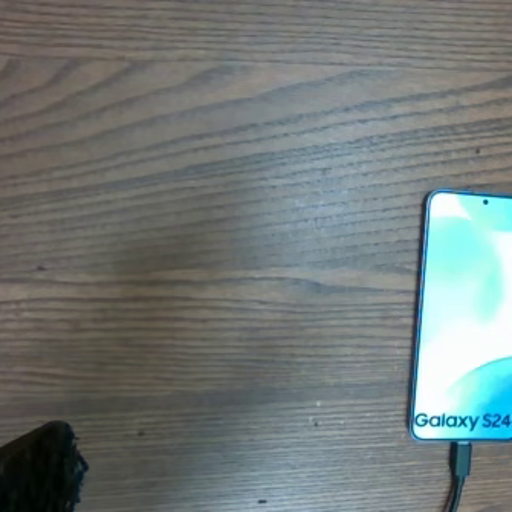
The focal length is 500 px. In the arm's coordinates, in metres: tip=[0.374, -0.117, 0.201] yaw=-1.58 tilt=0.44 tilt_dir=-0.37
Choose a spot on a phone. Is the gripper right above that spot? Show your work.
Phone: pixel (479, 226)
Going straight down, the gripper lands at: (263, 316)
Offset right in the picture ~ 0.132 m
Offset up in the picture ~ 0.055 m
Picture right, in the arm's axes = (cos(yaw), sin(yaw)) = (cos(-1.58), sin(-1.58)) = (-0.009, -1.000)
Picture up, in the arm's axes = (-sin(yaw), cos(yaw)) = (1.000, -0.009)
Move = offset right * picture right + offset up * picture up = 0.132 * (-0.009, -1.000) + 0.055 * (1.000, -0.009) = (0.054, -0.132) m
New position = tip + move = (0.374, -0.117) + (0.054, -0.132) = (0.428, -0.249) m
Distance to move = sqrt(0.054**2 + (-0.132)**2) = 0.143 m
Lined up (within 0.02 m)? 0.143 >= 0.02, so no
